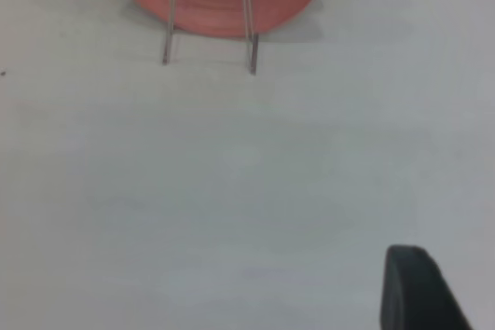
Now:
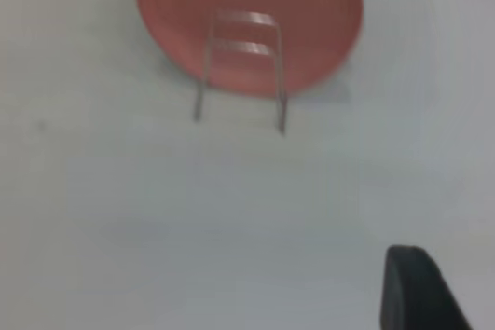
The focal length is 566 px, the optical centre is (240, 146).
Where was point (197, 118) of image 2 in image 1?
[164, 64]
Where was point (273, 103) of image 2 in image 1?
[243, 44]
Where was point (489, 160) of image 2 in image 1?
[461, 96]
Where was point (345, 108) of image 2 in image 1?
[316, 48]
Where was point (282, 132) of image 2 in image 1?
[254, 76]
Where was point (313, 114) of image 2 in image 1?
[284, 55]
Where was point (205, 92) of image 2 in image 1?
[172, 35]
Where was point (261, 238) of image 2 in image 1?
[234, 180]
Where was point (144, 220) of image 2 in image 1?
[113, 166]
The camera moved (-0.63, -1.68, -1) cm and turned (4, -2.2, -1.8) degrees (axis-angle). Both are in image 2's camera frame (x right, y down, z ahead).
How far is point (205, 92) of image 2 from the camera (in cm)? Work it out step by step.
Match in image 1: (172, 35)
Lens distortion: small
Without the rotation = (172, 35) rotated by (-4, 2.2, 1.8) degrees = (197, 74)
Disparity in y = 74 - 92 = -18 px
Pixels from centre = 74 - 146 = -72 px
Depth = (focal length × move down - pixels from centre × move ahead) / disparity = (566 × (-1.68) - (-72) × (-1)) / (-18) = (-950.88 - 72) / (-18) = -1022.88 / (-18) = 56.8 cm
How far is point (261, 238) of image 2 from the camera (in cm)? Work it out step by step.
Match in image 1: (234, 180)
Lens distortion: small
Without the rotation = (234, 180) rotated by (-4, 2.2, 1.8) degrees = (254, 220)
Disparity in y = 220 - 238 = -18 px
Pixels from centre = 220 - 146 = 74 px
Depth = (focal length × move down - pixels from centre × move ahead) / disparity = (566 × (-1.68) - 74 × (-1)) / (-18) = (-950.88 - (-74)) / (-18) = -876.88 / (-18) = 48.7 cm
